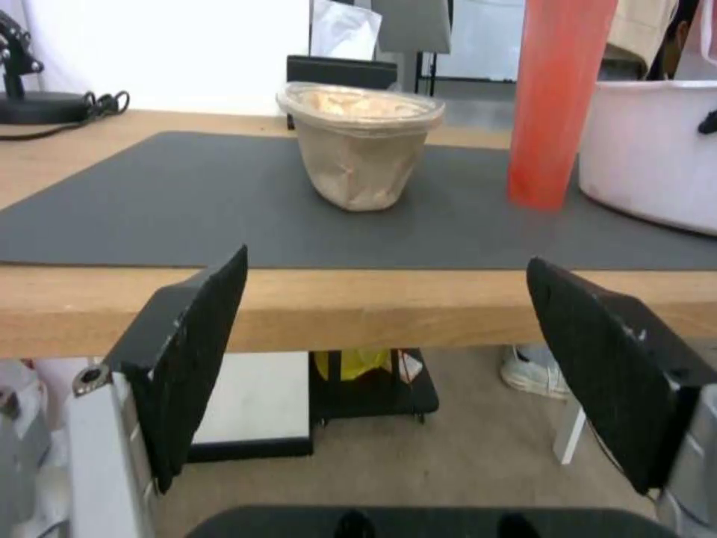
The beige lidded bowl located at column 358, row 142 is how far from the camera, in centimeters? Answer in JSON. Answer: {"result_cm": 26.0}
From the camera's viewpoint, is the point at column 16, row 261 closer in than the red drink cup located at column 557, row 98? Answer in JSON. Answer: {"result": true}
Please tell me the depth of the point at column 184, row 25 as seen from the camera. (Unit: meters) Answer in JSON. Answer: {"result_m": 0.711}
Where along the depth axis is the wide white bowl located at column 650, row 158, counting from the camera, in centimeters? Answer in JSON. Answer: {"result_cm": 32.5}
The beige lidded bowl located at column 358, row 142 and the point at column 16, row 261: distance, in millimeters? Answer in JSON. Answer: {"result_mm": 221}
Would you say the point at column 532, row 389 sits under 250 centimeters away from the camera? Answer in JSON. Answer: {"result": true}
